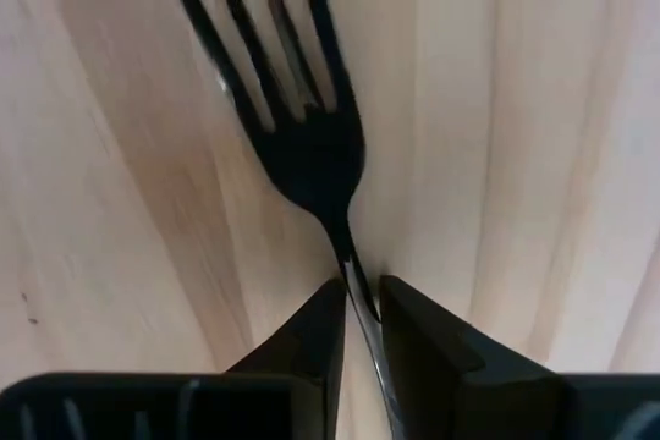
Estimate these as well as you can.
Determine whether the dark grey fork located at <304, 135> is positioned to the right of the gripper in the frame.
No

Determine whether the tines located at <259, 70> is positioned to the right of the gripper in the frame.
No

